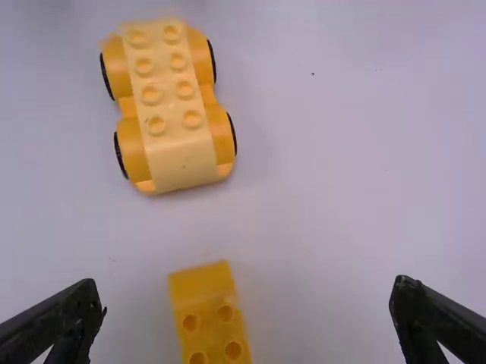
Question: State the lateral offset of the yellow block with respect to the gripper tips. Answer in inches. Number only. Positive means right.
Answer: -0.7

